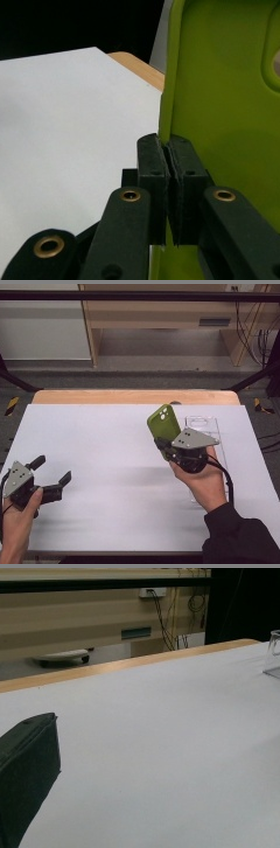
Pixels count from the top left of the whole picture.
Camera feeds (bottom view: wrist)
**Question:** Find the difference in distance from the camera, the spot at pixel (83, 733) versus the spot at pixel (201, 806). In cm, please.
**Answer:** About 8.5 centimetres.

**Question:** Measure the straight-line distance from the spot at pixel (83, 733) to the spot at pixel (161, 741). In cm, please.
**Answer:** About 8.9 centimetres.

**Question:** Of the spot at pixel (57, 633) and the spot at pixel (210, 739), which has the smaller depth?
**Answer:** The spot at pixel (210, 739).

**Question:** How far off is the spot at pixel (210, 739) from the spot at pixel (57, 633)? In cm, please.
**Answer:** About 128.1 centimetres.

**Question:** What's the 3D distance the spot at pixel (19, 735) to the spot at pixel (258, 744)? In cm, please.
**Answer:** About 26.1 centimetres.

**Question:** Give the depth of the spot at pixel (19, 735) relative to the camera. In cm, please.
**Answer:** About 7.6 centimetres.

